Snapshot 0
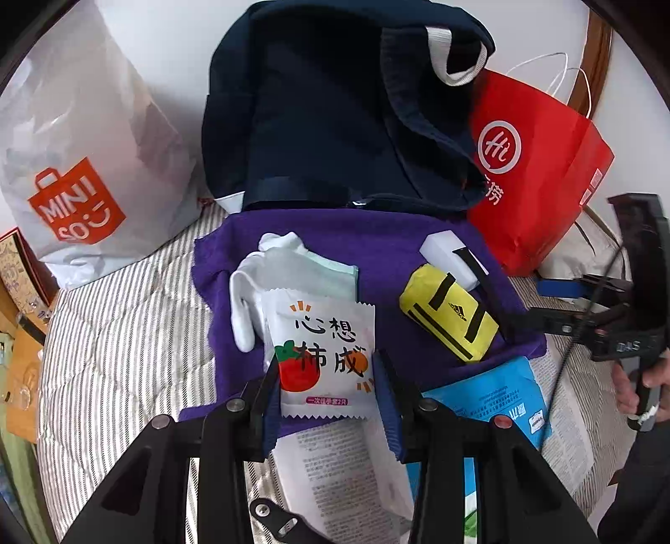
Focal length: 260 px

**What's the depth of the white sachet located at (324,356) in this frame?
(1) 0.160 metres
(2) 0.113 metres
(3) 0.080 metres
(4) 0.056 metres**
2

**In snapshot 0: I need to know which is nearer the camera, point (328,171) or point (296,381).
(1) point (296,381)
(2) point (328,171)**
1

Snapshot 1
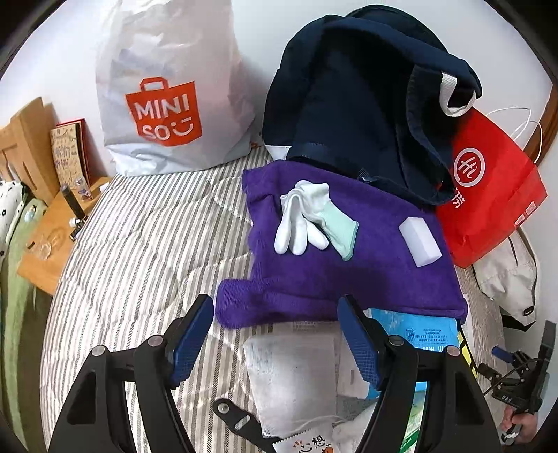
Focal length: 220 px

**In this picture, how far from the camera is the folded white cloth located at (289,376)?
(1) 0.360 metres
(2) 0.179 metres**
2

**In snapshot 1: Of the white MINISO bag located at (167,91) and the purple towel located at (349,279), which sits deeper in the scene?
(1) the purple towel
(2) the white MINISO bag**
1

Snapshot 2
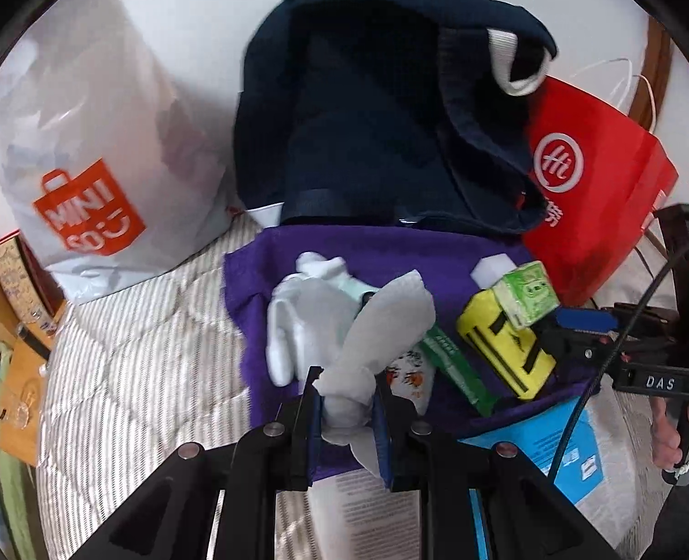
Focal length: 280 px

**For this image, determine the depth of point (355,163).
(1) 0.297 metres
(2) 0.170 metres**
1

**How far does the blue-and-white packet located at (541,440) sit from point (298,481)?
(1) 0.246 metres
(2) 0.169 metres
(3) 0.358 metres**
2

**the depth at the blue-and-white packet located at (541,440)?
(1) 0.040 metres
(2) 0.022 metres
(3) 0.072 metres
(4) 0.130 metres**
4

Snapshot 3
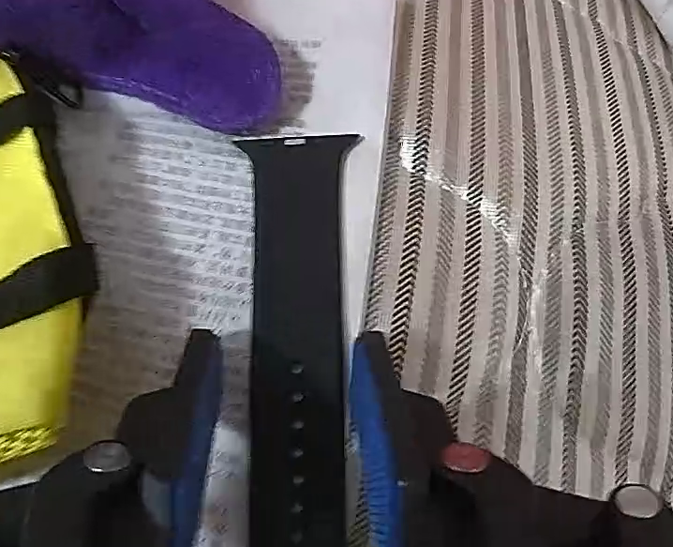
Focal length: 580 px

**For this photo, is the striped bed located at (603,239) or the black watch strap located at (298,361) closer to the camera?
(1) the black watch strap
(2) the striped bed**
1

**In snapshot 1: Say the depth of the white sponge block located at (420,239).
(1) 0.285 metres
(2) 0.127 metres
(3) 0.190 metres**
1

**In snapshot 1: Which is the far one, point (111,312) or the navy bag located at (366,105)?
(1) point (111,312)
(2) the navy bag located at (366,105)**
2

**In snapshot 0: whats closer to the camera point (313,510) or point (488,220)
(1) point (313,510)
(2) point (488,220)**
1

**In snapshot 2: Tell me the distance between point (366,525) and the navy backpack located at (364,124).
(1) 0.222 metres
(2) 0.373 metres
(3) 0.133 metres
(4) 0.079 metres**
2

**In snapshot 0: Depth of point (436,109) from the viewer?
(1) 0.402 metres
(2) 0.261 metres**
2

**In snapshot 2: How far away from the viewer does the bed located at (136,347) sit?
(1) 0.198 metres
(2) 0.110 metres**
1

